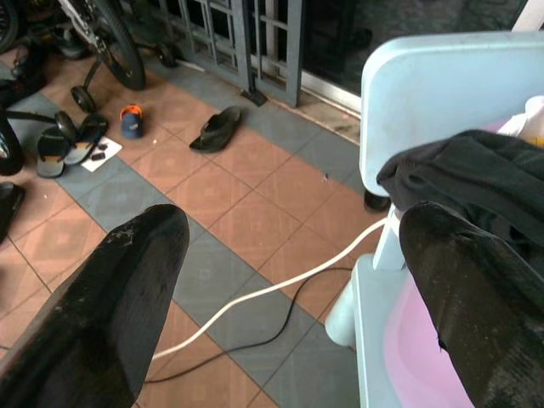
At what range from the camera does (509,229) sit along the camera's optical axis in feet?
0.661

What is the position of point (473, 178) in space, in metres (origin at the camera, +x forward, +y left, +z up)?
(0.223, -0.130, 0.016)

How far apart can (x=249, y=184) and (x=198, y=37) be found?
2.073ft

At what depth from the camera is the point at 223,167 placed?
1.070m

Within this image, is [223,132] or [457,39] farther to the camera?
[223,132]

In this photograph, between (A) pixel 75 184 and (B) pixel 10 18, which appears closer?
(A) pixel 75 184

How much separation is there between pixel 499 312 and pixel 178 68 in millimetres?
1472

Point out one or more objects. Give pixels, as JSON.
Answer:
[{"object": "white cable", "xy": [255, 293]}]

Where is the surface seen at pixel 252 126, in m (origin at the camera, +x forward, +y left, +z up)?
(1.164, 0.075, 0.259)

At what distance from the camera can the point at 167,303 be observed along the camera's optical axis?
8.9 cm

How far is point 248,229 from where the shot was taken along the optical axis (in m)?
0.953

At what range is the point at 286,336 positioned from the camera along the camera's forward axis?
2.622ft

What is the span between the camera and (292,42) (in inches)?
40.25

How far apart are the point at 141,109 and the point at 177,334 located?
81.5cm

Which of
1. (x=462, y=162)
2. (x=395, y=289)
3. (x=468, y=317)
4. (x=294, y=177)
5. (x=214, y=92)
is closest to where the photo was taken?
(x=468, y=317)

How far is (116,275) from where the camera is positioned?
62 millimetres

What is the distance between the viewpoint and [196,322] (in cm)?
82.0

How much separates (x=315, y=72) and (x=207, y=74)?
427 millimetres
